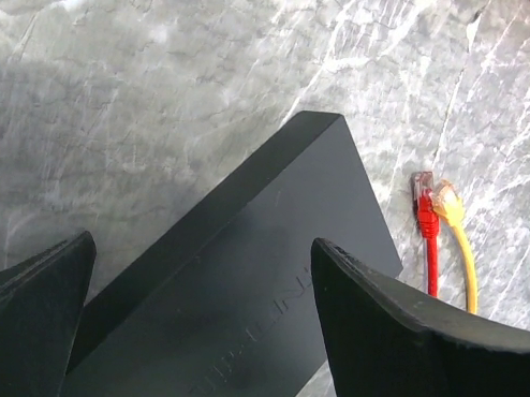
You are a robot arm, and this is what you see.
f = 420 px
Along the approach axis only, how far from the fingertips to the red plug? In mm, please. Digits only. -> 70
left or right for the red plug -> right
